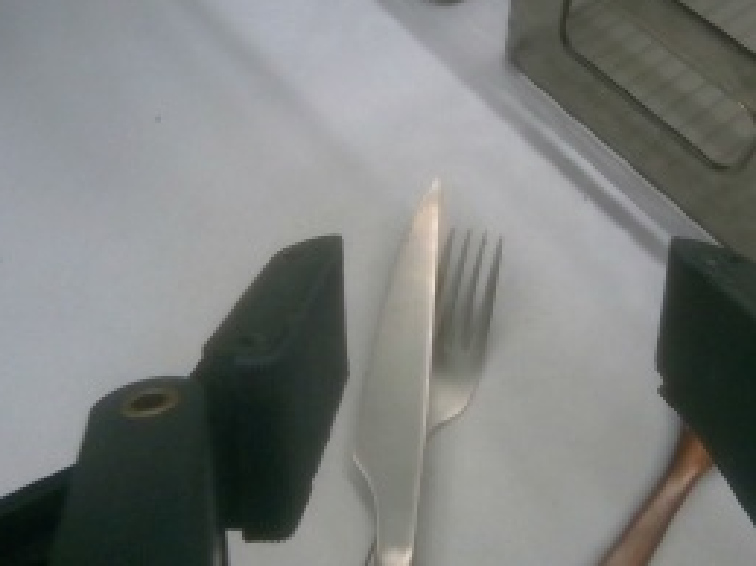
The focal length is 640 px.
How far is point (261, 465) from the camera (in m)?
0.071
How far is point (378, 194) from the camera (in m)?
0.247
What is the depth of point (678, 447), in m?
0.194
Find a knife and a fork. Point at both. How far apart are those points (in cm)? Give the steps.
Knife: pixel (398, 374), depth ≈ 19.3 cm
Fork: pixel (465, 299), depth ≈ 22.2 cm
Offset in the image plane ≈ 2.9 cm
Depth offset = 22.2 - 19.3 = 2.9 cm
Distance = √(offset in the image plane² + depth offset²) = √(2.9² + 2.9²) = 4.1 cm
